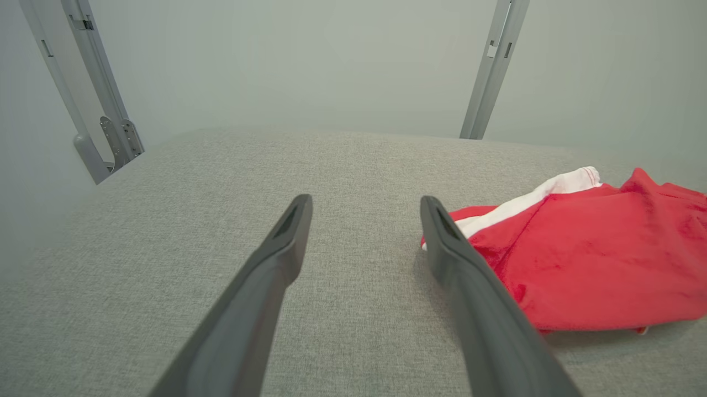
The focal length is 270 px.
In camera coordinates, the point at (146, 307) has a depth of 0.185 metres.
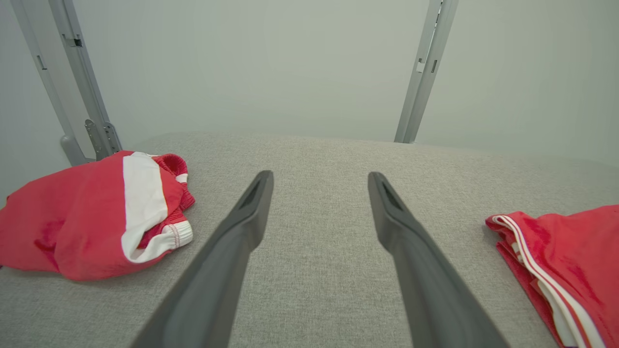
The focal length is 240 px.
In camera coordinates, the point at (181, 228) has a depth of 0.216 metres.
